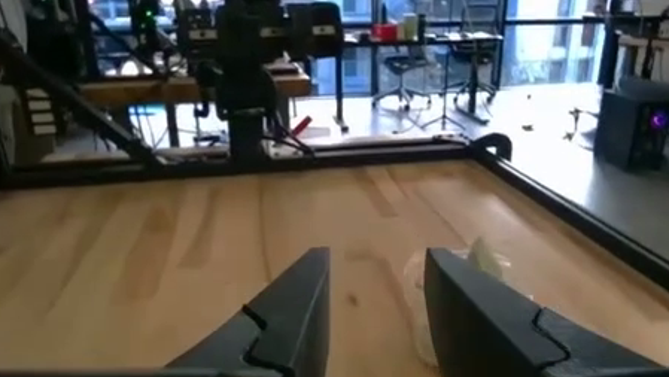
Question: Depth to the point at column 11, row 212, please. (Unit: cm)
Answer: Around 63.2 centimetres.

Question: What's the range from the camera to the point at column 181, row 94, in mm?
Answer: About 1739 millimetres.

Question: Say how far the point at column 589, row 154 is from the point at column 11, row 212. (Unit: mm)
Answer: ~3938 millimetres

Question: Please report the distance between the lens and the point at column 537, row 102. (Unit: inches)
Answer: It's about 180.4 inches away.

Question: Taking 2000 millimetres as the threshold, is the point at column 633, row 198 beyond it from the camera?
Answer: yes

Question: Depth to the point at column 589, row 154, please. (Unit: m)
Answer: 3.741 metres from the camera.

